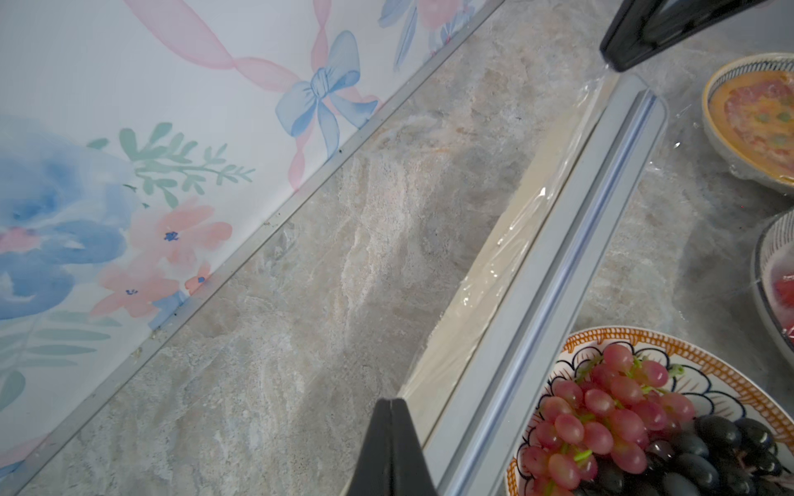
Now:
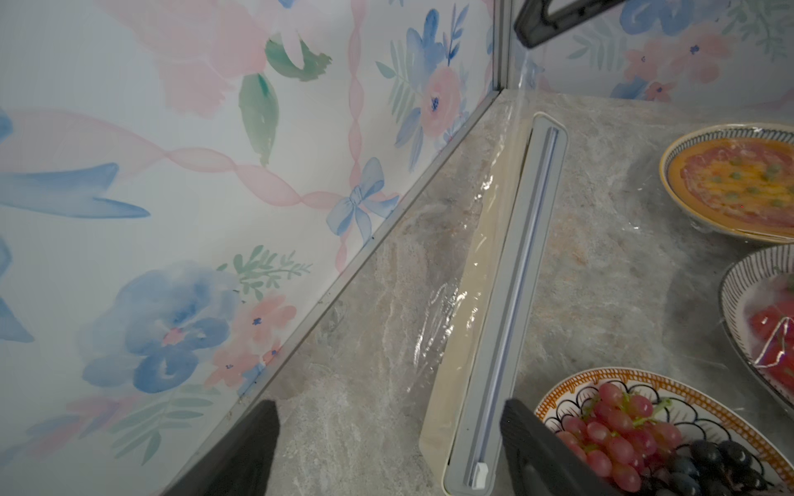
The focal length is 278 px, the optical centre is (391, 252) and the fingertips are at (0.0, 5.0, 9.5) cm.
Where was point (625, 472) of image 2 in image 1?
[628, 450]
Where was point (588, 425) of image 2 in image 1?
[586, 392]
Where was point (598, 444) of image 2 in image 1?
[597, 414]
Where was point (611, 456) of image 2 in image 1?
[613, 431]
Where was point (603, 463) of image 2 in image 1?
[604, 438]
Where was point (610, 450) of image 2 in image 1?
[613, 424]
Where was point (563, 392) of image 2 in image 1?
[562, 352]
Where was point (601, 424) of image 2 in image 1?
[603, 392]
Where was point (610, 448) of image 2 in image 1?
[615, 422]
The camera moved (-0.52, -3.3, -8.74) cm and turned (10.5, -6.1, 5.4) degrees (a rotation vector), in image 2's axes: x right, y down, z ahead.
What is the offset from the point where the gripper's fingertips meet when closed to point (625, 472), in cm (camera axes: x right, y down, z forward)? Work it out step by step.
In image 1: (628, 450)
Lens distortion: small
With the camera's turn undone = (628, 450) rotated by (-10.5, 6.1, -5.4) degrees = (762, 539)
Parallax in x = 762 - 625 = 137 px
Pixels from centre = 762 - 391 = 371 px
Depth = (focal length * move right - pixels from centre * move ahead) / parallax = (278 * (-0.52) - 371 * (-8.74)) / 137 = (-144.56 - (-3242.54)) / 137 = 3097.98 / 137 = 22.6 cm
Right of the camera ~ 19.2 cm
Down from the camera ~ 16.8 cm
From the fingertips = (right, down, depth) - fingertips = (19.2, 16.8, 22.6) - (0.0, 5.0, 9.5) = (19.2, 11.8, 13.1) cm
Between the fingers? no
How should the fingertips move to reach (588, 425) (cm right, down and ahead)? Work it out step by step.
In image 1: (586, 392)
Lens distortion: small
With the camera's turn undone = (586, 392) rotated by (-10.5, 6.1, -5.4) degrees = (681, 456)
Parallax in x = 681 - 588 = 93 px
Pixels from centre = 681 - 391 = 290 px
Depth = (focal length * move right - pixels from centre * move ahead) / parallax = (278 * (-0.52) - 290 * (-8.74)) / 93 = (-144.56 - (-2534.6)) / 93 = 2390.04 / 93 = 25.7 cm
Right of the camera ~ 18.3 cm
Down from the camera ~ 15.1 cm
From the fingertips = (right, down, depth) - fingertips = (18.3, 15.1, 25.7) - (0.0, 5.0, 9.5) = (18.3, 10.1, 16.2) cm
Between the fingers? no
